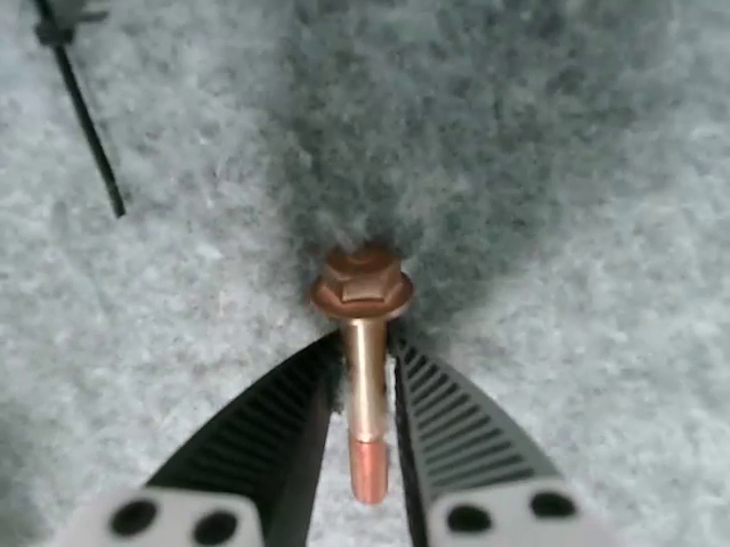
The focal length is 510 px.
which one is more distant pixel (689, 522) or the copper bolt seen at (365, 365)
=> pixel (689, 522)
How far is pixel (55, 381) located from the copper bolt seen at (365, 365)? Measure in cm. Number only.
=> 8.8
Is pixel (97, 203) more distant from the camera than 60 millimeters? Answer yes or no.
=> yes
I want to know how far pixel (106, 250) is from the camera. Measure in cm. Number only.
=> 12.3
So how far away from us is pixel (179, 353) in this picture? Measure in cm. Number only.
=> 13.5
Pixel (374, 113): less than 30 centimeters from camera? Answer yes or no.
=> yes
